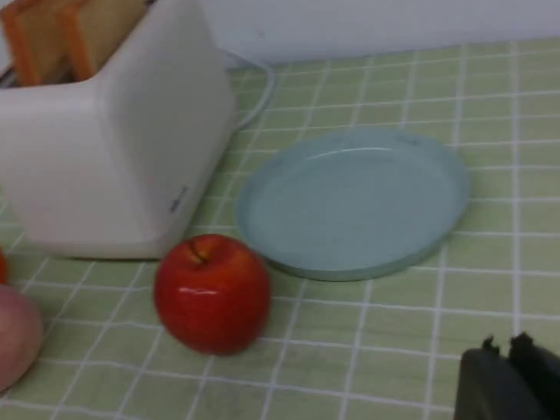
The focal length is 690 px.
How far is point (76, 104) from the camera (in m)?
0.476
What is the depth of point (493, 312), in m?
0.455
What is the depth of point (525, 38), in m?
0.723
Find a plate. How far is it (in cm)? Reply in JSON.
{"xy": [353, 202], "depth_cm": 57.6}
